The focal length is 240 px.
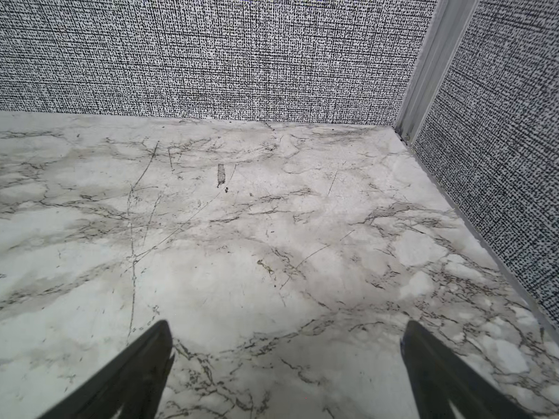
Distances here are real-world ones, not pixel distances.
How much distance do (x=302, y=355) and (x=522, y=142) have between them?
13.07 inches

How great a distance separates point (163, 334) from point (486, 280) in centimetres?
27.0

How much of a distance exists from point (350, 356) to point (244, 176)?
0.217 m

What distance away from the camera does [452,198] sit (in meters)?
0.367

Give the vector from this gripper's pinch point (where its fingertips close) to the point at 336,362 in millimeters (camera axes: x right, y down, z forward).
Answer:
(38, 54, 72)

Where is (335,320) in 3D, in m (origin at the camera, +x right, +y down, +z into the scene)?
(0.045, 0.082, 0.187)

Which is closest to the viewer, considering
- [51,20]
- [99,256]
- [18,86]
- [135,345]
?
[135,345]

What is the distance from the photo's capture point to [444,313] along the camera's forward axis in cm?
19.4

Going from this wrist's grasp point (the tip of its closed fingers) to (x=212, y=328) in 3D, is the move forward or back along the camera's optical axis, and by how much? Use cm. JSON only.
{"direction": "forward", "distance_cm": 8.5}

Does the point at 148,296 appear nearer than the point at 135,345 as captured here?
No

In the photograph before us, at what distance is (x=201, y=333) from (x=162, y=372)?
9.1 cm

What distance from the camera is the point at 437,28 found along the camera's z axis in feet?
1.170

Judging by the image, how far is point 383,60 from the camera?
0.392 meters

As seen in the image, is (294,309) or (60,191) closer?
(294,309)

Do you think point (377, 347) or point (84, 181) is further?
point (84, 181)

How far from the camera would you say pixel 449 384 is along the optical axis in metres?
0.069

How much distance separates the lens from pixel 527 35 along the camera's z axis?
0.829ft

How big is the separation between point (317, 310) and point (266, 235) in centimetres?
8.5

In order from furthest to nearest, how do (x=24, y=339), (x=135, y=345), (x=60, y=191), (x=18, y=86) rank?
1. (x=18, y=86)
2. (x=60, y=191)
3. (x=24, y=339)
4. (x=135, y=345)

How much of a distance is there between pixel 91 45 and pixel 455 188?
0.612m

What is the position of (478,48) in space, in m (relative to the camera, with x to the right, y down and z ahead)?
(0.283, -0.214, 0.313)

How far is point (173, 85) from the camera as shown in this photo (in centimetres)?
41.0

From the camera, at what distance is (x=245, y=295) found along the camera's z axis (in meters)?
0.199

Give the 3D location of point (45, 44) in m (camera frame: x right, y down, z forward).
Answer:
(-0.361, -0.240, 0.368)

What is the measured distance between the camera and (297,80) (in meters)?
0.410

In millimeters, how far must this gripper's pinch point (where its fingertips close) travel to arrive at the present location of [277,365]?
88

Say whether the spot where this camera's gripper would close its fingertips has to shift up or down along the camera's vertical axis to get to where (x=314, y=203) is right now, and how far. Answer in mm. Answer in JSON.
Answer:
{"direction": "up", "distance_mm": 54}
